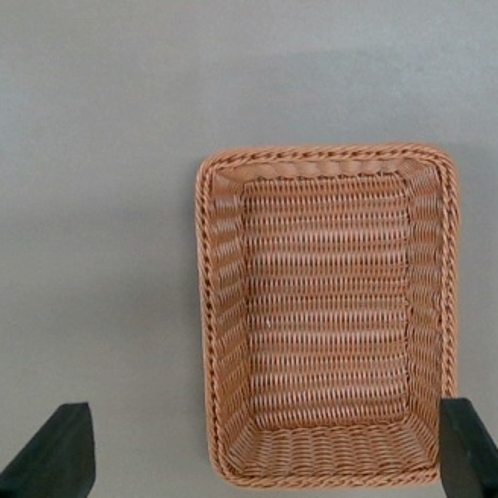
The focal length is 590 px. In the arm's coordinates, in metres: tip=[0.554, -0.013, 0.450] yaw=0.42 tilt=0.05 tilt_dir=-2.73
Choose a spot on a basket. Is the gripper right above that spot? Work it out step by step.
Basket: pixel (327, 243)
Where the gripper would land: (312, 206)
Error right in the image ≈ 0.014 m
Error up in the image ≈ -0.039 m
Image right, in the arm's axes = (cos(yaw), sin(yaw)) = (cos(0.42), sin(0.42)) = (0.913, 0.408)
Image up, in the arm's axes = (-sin(yaw), cos(yaw)) = (-0.408, 0.913)
Move = error right × image right + error up × image up = 0.014 × (0.913, 0.408) + (-0.039) × (-0.408, 0.913) = (0.029, -0.030) m
Target = tip + move = (0.554, -0.013) + (0.029, -0.030) = (0.583, -0.043) m
Distance to move = √(0.029² + (-0.030)²) = 0.042 m
Lined up (within 0.02 m)? 0.042 ≥ 0.02, so no
